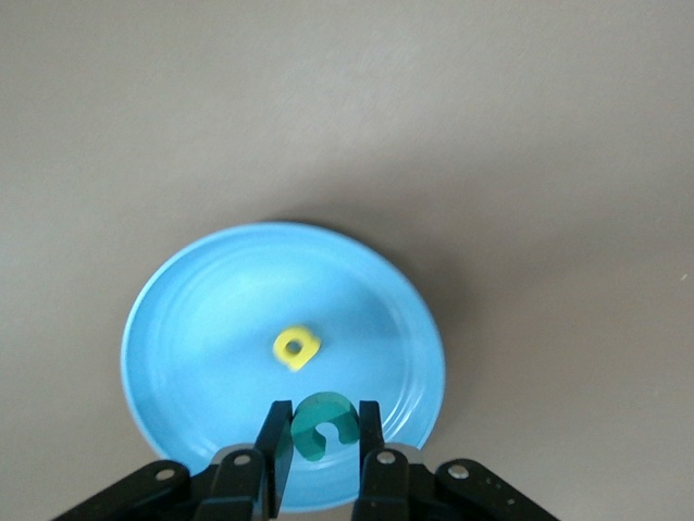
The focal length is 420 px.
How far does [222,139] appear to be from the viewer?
245mm

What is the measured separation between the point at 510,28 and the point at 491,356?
19.6 cm

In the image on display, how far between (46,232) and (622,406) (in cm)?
39.6

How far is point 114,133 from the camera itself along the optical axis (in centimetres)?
24.5

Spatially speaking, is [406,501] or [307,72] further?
[307,72]

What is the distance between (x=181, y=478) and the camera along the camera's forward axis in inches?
4.23

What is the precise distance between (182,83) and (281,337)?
0.524ft

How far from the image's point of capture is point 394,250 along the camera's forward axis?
261mm

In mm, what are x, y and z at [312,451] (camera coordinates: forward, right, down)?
(147, -12, 67)

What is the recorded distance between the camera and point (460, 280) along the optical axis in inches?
10.43

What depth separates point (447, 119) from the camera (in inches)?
9.49

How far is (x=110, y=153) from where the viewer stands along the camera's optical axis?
0.815 feet

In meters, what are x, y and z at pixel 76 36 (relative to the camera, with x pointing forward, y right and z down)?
(0.233, -0.149, -0.123)

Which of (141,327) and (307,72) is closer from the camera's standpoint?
(307,72)

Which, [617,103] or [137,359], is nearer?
[617,103]

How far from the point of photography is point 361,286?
0.837ft

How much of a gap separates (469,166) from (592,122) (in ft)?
0.242

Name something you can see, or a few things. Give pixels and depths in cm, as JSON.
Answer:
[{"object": "blue plate", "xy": [196, 327], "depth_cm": 26.8}]
